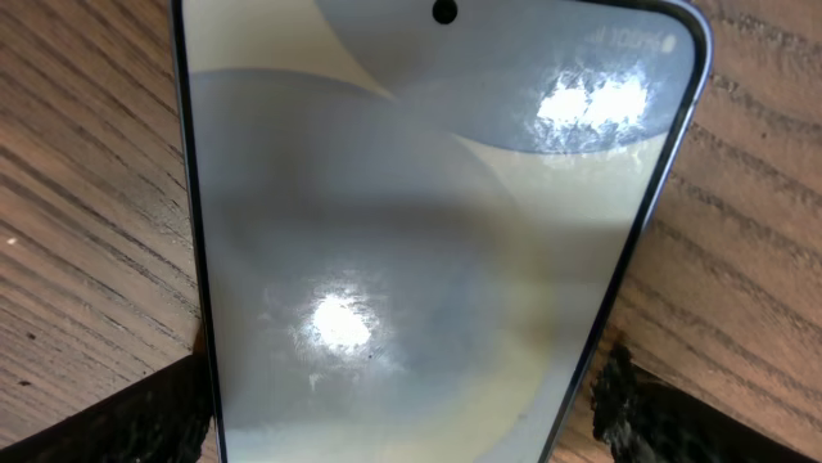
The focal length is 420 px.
I want to know how far the phone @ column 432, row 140 is from the camera. Measure in millimeters.
70 millimetres
What lateral offset do the fingertips have to make up to be aligned with the phone? Measure in millimeters.
Right: 4 millimetres
